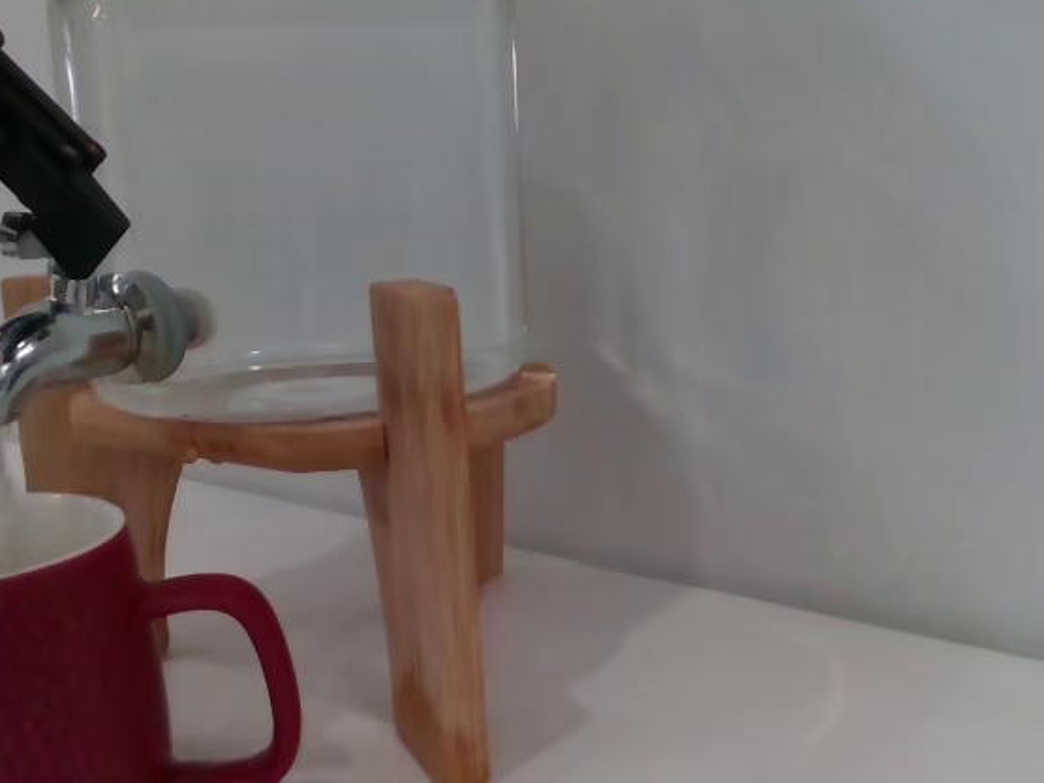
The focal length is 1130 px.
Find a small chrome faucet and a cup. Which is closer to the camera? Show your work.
Small chrome faucet: at (119, 322), depth: about 33.2 cm
Cup: at (2, 656), depth: about 26.2 cm
Compare the depths: 26.2 < 33.2
Closer to the camera: cup
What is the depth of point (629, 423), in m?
0.497
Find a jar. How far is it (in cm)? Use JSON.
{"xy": [286, 51], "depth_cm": 32.9}
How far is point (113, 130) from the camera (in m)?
0.343
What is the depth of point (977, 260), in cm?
39.9
